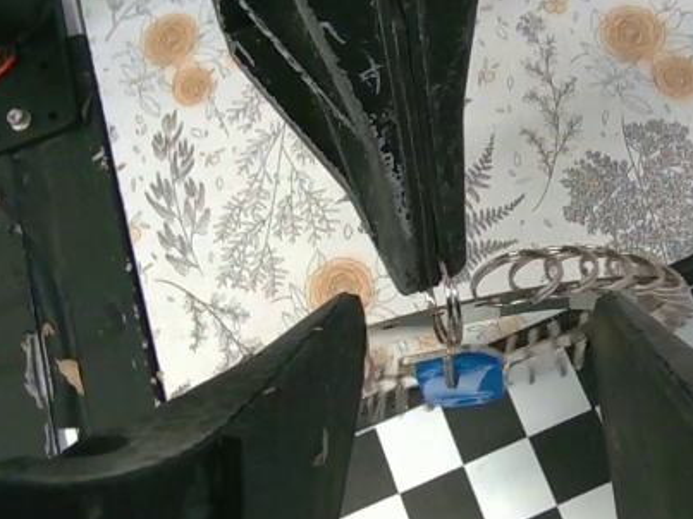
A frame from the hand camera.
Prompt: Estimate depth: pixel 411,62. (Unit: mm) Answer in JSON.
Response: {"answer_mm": 142}

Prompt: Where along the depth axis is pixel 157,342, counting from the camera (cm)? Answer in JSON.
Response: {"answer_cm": 46.2}

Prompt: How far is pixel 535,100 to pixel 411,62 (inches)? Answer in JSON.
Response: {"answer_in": 12.5}

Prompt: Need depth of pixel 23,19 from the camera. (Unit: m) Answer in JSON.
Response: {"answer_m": 0.521}

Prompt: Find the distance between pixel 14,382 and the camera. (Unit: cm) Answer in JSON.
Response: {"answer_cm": 47.6}

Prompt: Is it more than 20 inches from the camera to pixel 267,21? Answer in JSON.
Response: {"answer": false}

